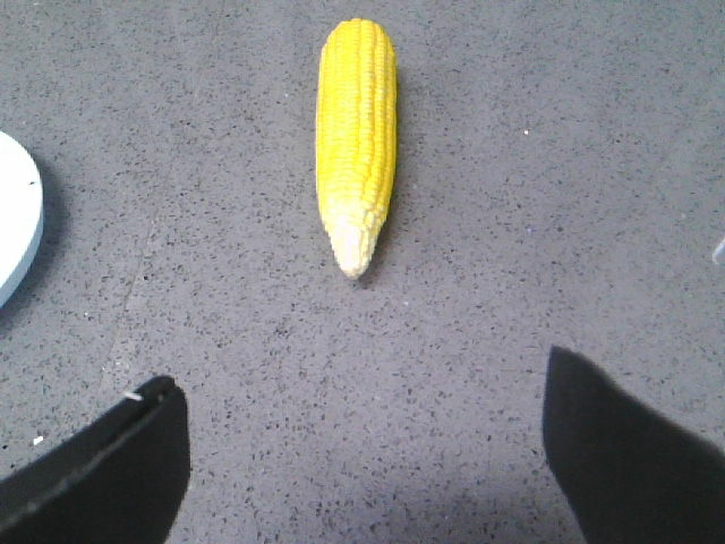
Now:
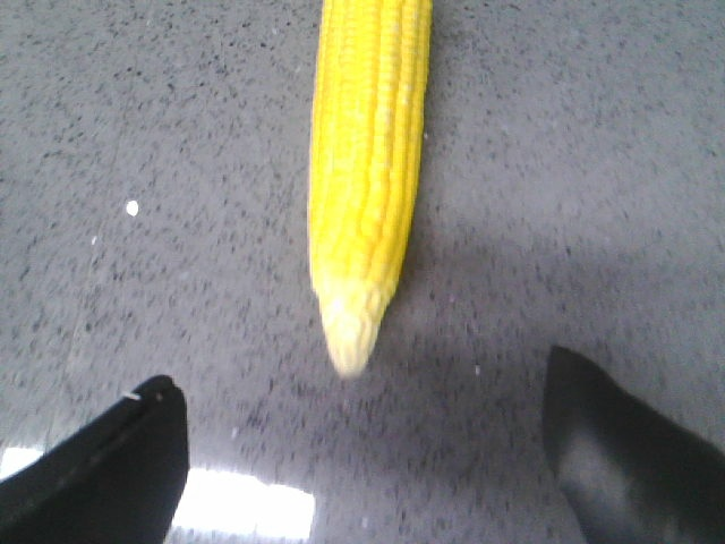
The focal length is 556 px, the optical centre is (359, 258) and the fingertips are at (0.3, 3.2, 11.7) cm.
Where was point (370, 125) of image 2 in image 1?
[356, 109]
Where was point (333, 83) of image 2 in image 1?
[329, 93]
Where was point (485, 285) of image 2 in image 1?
[457, 230]
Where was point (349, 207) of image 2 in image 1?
[345, 157]
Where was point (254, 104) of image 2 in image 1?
[273, 135]
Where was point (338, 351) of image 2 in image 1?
[344, 258]
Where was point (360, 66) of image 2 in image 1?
[347, 79]
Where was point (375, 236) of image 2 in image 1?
[366, 173]
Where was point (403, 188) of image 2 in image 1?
[385, 149]
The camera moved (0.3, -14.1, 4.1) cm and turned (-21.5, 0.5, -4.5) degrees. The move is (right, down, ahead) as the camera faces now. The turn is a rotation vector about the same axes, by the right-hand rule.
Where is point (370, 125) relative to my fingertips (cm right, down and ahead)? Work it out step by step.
Match in image 1: (356, 109)
Lens distortion: small
Corrected for the turn = (356, 109) rotated by (21.5, -0.5, 4.5) degrees = (373, -153)
Parallax in y = -153 - 125 = -278 px
Pixels from centre = -153 - 258 = -411 px
Depth = (focal length × move down - pixels from centre × move ahead) / parallax = (556 × (-14.1) - (-411) × 4.1) / (-278) = (-7839.6 - (-1685.1)) / (-278) = -6154.5 / (-278) = 22.1 cm
Right of the camera = (x - centre x) × depth / focal length = (370 - 359) × 22.1 / 556 = 0.4 cm
Down from the camera = (y - centre y) × depth / focal length = (125 - 258) × 22.1 / 556 = -5.3 cm
From the fingertips = (right, down, depth) - fingertips = (0.4, -5.3, 22.1) - (0.3, 3.2, 11.7) = (0.1, -8.5, 10.4) cm
Between the fingers? no
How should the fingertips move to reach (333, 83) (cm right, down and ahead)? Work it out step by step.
Match in image 1: (329, 93)
Lens distortion: small
Corrected for the turn = (329, 93) rotated by (21.5, -0.5, 4.5) degrees = (342, -179)
Parallax in y = -179 - 83 = -262 px
Pixels from centre = -179 - 258 = -437 px
Depth = (focal length × move down - pixels from centre × move ahead) / parallax = (556 × (-14.1) - (-437) × 4.1) / (-262) = (-7839.6 - (-1791.7)) / (-262) = -6047.9 / (-262) = 23.1 cm
Right of the camera = (x - centre x) × depth / focal length = (333 - 359) × 23.1 / 556 = -1.1 cm
Down from the camera = (y - centre y) × depth / focal length = (83 - 258) × 23.1 / 556 = -7.3 cm
From the fingertips = (right, down, depth) - fingertips = (-1.1, -7.3, 23.1) - (0.3, 3.2, 11.7) = (-1.4, -10.5, 11.4) cm
Between the fingers? no
